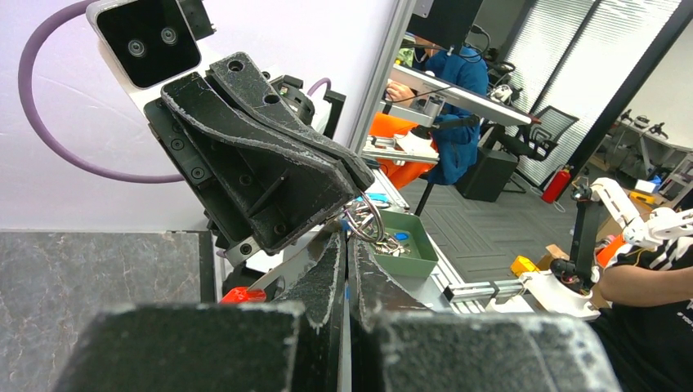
What is the distance between the camera and the point at <536, 51>, in inches?
In this image, the depth of the point at <536, 51> is roughly 160.4in.
depth of the red fire extinguisher @ <556, 184>
[inches]
From where the picture was taken, the red fire extinguisher @ <556, 184> is about 146.2in away.
How much distance separates the camera from the green tray @ <418, 246>, in inches?
Along the camera's viewing axis, the green tray @ <418, 246> is 37.2in out.
Does the point at <347, 65> appear closer to the camera than the point at <466, 262> in this picture? Reply YES or NO.
YES
Depth to the point at <523, 146>, please. [inches]
The z-distance from the camera to the point at <523, 146> is 139.4in.
